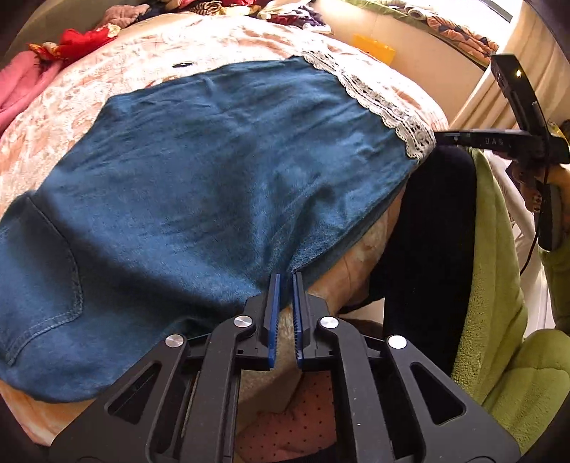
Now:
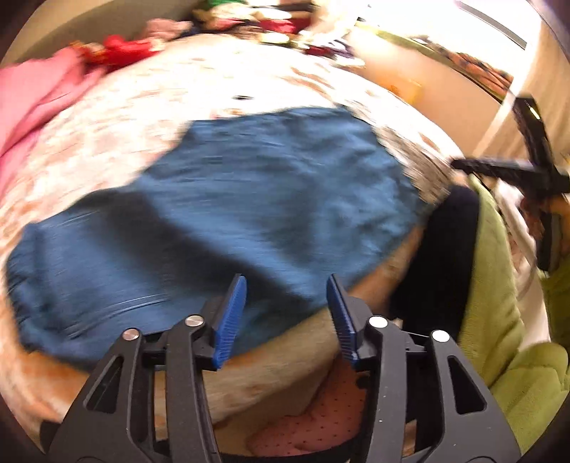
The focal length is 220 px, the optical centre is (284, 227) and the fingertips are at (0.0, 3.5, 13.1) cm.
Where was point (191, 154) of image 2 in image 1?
[106, 134]
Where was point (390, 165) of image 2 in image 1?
[359, 117]
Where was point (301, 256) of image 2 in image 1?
[230, 250]
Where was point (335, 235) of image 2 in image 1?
[279, 214]
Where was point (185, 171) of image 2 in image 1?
[97, 155]
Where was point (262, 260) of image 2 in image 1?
[173, 261]
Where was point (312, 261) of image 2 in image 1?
[246, 254]
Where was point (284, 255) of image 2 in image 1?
[205, 251]
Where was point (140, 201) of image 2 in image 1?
[42, 202]
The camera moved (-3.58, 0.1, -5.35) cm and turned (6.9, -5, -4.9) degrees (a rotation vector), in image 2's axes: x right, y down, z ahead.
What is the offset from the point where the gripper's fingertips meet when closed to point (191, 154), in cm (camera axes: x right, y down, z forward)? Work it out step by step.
In image 1: (106, 134)
Lens distortion: too large to triangulate
Depth ≈ 19.9 cm
Right of the camera ≈ -9.4 cm
Down from the camera ≈ -7.4 cm
Offset = (right, down, depth) − fingertips = (-9.4, -7.4, 19.9) − (0.0, 3.5, 13.1) = (-9.4, -10.9, 6.8) cm
Would closing now pinch that exact spot? no
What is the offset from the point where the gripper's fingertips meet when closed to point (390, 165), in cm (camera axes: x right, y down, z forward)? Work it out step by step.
In image 1: (359, 117)
Lens distortion: too large to triangulate
Depth ≈ 24.8 cm
Right of the camera ≈ 13.5 cm
Down from the camera ≈ -7.8 cm
Offset = (right, down, depth) − fingertips = (13.5, -7.8, 24.8) − (0.0, 3.5, 13.1) = (13.5, -11.3, 11.7) cm
Would closing now pinch that exact spot? no
